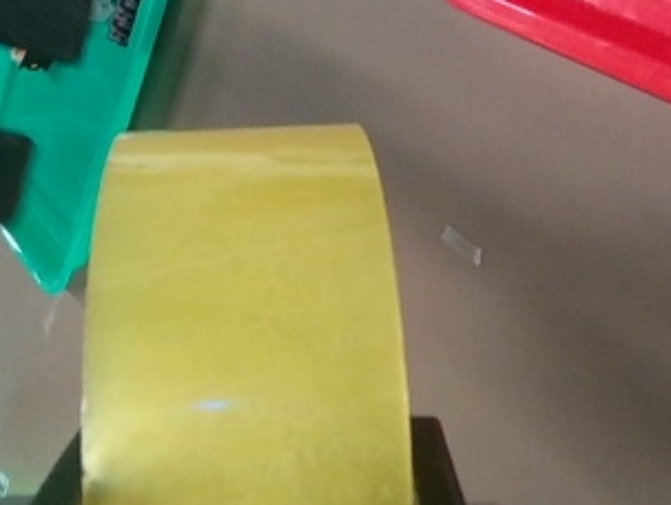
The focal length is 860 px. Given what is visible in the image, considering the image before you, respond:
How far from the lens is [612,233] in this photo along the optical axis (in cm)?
40.9

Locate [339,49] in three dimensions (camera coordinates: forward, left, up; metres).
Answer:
(0.525, -0.003, 0.127)

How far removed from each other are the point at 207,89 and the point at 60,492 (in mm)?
511

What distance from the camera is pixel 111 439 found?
0.133m

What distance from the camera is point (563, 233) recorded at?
42.7 centimetres

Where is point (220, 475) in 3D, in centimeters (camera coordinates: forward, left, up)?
(13.1, 1.7, -3.3)

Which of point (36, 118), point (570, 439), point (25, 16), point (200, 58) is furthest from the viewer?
point (36, 118)

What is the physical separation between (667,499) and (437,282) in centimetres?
15.6

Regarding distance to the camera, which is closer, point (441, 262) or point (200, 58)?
point (441, 262)

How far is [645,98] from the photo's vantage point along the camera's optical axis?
393 mm

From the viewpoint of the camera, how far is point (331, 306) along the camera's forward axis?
0.449 ft

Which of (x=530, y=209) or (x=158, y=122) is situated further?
(x=158, y=122)

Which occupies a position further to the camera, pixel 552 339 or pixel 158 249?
pixel 552 339

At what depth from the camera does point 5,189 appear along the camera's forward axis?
0.255m

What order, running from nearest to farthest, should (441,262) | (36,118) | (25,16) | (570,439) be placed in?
(25,16)
(570,439)
(441,262)
(36,118)

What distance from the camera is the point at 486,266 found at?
0.461 m

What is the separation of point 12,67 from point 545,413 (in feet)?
2.028

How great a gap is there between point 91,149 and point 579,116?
44.3 centimetres

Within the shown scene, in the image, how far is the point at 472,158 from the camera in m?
0.462

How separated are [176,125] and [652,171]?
0.373 meters

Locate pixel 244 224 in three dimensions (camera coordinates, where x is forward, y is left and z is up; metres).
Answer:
(0.143, 0.015, 0.005)

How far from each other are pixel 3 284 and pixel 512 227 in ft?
1.941

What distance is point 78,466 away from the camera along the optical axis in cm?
14.2
